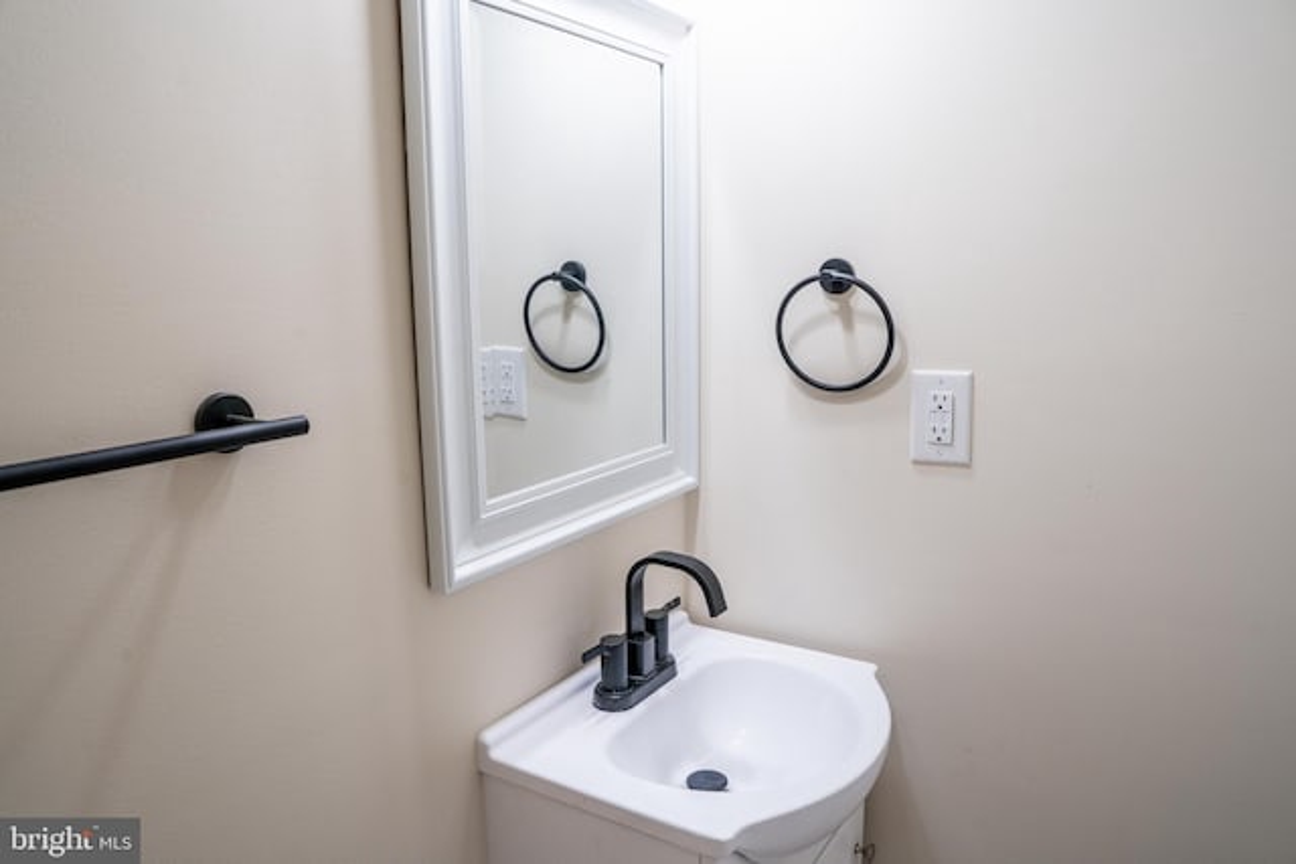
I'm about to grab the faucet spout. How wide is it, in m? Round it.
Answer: That'd be about 0.1 metres.
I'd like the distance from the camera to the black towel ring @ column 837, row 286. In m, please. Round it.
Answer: 1.3 metres or so.
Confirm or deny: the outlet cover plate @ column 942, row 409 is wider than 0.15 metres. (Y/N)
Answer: N
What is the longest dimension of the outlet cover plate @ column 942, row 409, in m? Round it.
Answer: Best guess, 0.1 metres.
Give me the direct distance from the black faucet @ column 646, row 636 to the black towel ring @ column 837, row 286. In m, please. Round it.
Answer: 0.5 metres
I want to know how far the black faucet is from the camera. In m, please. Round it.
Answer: The camera is 1.3 metres from the black faucet.
